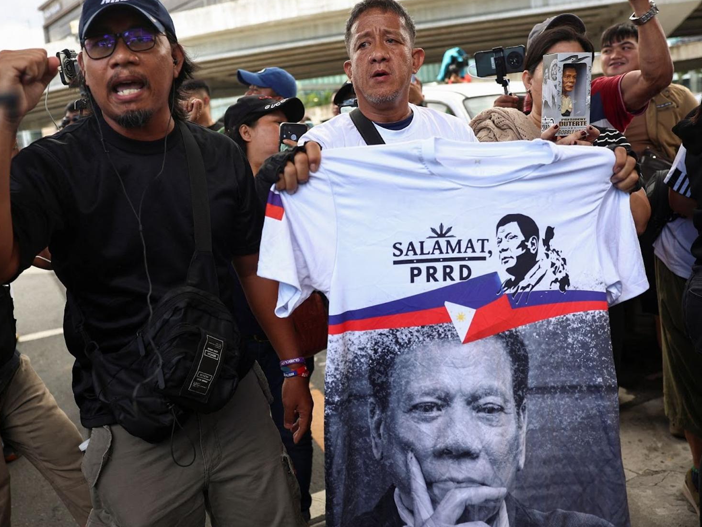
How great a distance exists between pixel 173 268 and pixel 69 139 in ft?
1.59

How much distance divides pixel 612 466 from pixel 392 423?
682mm

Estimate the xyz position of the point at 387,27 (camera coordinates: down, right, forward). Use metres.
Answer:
(-0.89, 0.14, 2.68)

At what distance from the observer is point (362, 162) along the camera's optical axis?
85.5 inches

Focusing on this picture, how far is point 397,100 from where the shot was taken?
2.64 meters

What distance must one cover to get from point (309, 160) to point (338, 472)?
95cm

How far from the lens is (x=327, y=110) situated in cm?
3774

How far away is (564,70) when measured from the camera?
244 centimetres

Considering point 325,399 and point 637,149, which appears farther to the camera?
point 637,149

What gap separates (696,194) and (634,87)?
98 cm

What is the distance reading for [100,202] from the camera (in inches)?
79.2

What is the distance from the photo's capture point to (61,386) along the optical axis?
572cm

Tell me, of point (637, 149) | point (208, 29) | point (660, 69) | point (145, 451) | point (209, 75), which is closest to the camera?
point (145, 451)

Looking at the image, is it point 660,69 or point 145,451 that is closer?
point 145,451

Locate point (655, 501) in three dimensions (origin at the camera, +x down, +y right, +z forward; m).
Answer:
(1.15, 1.47, 3.46)

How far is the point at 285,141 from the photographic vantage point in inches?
120

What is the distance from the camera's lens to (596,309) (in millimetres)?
2213

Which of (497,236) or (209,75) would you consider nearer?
(497,236)

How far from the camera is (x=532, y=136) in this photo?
110 inches

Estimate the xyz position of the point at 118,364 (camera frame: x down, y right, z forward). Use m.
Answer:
(0.30, -0.68, 2.05)

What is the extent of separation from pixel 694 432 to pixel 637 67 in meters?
2.50

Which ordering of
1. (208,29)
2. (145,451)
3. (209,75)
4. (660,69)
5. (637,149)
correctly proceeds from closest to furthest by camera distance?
(145,451) < (660,69) < (637,149) < (208,29) < (209,75)

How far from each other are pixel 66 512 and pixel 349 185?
2685 millimetres
